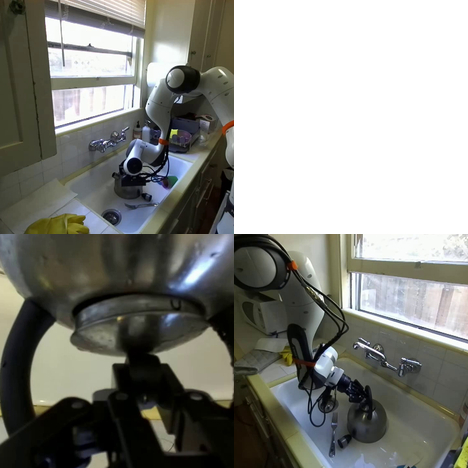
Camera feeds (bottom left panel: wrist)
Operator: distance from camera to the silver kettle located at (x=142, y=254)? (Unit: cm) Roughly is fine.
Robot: That's 12 cm.
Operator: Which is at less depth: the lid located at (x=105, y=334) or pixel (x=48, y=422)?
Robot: The closer one is pixel (x=48, y=422).
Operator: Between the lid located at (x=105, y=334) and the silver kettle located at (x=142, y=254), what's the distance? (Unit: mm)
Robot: 46 mm or so.
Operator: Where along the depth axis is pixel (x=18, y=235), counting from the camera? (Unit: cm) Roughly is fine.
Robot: Looks like 13 cm.
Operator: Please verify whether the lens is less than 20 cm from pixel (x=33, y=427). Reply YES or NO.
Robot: YES.
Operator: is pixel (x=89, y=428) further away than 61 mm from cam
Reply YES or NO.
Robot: YES.
